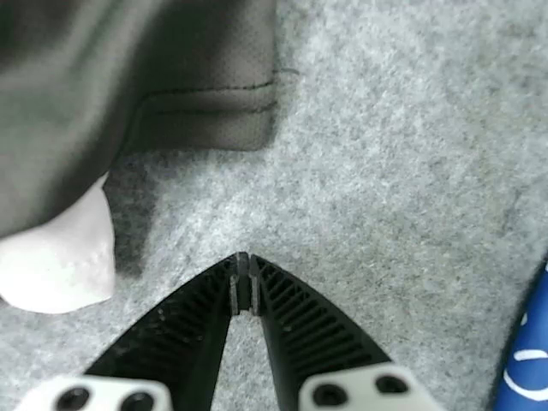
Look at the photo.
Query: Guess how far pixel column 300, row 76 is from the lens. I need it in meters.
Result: ~0.117 m
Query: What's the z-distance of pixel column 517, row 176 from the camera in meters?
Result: ~0.123 m
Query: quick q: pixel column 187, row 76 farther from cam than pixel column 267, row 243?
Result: No
